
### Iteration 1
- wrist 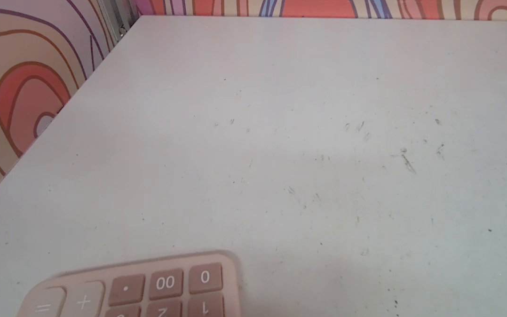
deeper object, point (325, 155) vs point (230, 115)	point (230, 115)
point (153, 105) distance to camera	295 mm

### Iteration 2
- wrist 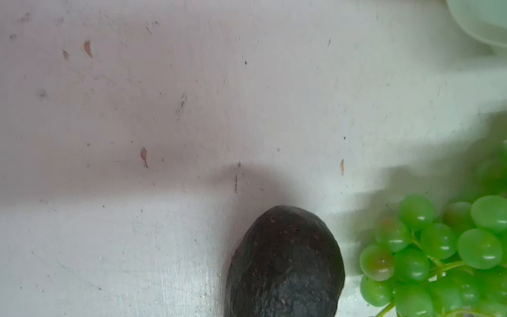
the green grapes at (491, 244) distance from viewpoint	160 mm
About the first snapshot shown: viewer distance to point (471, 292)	173 mm
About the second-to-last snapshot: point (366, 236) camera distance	197 mm

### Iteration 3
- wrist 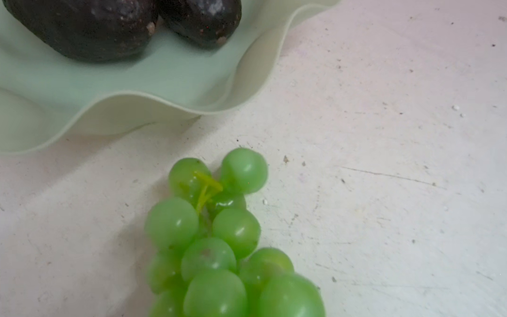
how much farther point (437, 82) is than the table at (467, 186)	37 mm
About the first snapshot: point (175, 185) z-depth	231 mm

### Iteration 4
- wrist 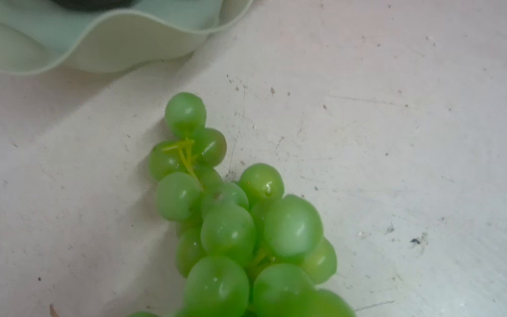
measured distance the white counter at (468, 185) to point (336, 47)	102 mm
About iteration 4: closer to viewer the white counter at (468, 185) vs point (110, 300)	point (110, 300)
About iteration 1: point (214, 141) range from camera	258 mm
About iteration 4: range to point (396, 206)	156 mm
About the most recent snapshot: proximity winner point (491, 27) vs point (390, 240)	point (390, 240)
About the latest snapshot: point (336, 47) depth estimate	201 mm
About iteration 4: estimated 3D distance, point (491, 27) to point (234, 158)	185 mm
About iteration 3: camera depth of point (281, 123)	181 mm
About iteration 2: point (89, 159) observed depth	176 mm
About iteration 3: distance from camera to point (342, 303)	133 mm
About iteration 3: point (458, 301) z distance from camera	136 mm
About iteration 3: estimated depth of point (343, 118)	185 mm
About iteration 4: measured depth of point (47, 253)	139 mm
